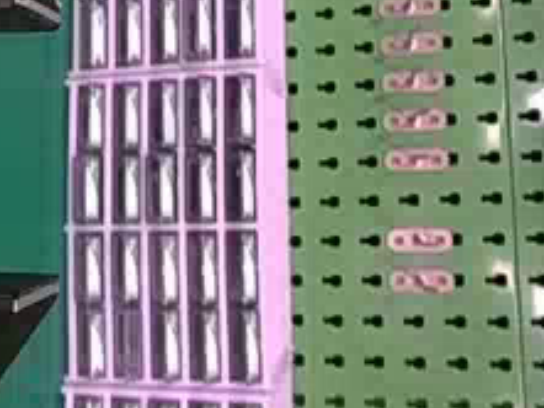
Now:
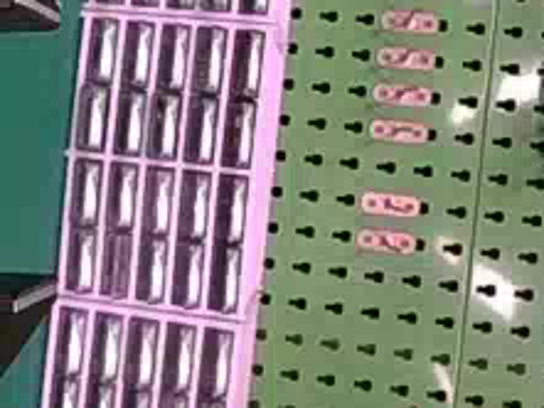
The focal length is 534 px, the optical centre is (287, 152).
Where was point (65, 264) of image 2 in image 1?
[75, 347]
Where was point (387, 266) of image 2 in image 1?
[427, 308]
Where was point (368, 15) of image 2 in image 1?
[366, 43]
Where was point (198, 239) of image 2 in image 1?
[210, 305]
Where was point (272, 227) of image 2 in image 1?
[295, 280]
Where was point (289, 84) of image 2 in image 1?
[294, 126]
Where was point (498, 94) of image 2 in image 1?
[519, 105]
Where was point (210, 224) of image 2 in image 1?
[222, 287]
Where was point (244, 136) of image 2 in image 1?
[246, 186]
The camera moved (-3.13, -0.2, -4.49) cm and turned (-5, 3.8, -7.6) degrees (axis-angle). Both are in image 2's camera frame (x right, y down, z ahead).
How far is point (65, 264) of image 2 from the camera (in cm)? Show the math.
Match in image 1: (75, 347)
Lens distortion: small
Corrected for the turn = (75, 347) rotated by (5, -3.8, 7.6) degrees = (18, 269)
Shift in x = 18 - 65 = -47 px
Pixels from centre = 18 - 287 = -269 px
Depth = (focal length * move right - pixels from centre * move ahead) / shift = (534 * (-3.13) - (-269) * (-4.49)) / (-47) = (-1671.42 - 1207.81) / (-47) = -2879.23 / (-47) = 61.3 cm
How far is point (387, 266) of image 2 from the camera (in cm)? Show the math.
Match in image 1: (427, 308)
Lens distortion: small
Corrected for the turn = (427, 308) rotated by (5, -3.8, 7.6) degrees = (369, 271)
Shift in x = 369 - 387 = -18 px
Pixels from centre = 369 - 287 = 82 px
Depth = (focal length * move right - pixels from centre * move ahead) / shift = (534 * (-3.13) - 82 * (-4.49)) / (-18) = (-1671.42 - (-368.18)) / (-18) = -1303.24 / (-18) = 72.4 cm
